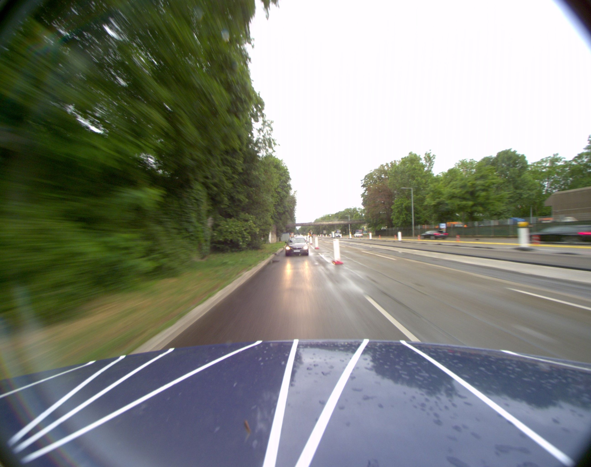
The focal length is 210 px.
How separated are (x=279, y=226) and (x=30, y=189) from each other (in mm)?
44608

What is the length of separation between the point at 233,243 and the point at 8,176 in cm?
1195

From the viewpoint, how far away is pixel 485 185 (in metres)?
28.8

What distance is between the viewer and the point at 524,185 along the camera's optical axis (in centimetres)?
5438

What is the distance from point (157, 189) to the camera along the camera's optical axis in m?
9.59

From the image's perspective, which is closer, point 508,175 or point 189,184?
point 189,184

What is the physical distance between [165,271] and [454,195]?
132ft

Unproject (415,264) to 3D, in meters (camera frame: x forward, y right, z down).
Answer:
(8.48, 4.85, 1.18)

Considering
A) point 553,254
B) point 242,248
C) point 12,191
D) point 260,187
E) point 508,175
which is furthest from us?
point 508,175

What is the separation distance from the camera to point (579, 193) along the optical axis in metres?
34.6

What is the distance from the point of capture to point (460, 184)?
31.7 meters

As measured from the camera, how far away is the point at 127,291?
5.29 m

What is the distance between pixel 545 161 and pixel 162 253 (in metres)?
105

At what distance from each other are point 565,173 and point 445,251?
87632mm

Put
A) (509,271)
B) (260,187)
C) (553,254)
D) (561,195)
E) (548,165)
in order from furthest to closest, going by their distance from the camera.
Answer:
1. (548,165)
2. (561,195)
3. (260,187)
4. (553,254)
5. (509,271)

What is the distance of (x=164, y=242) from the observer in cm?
778

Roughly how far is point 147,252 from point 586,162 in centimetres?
10294

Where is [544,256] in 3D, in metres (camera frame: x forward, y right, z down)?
(8.43, 10.08, 0.85)

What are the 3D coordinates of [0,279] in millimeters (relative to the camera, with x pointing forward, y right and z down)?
(3015, -4301, 629)

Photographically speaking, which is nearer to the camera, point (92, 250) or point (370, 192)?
point (92, 250)

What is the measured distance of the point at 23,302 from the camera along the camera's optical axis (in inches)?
119

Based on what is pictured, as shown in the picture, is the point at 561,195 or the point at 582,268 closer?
the point at 582,268

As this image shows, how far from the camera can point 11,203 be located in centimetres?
412
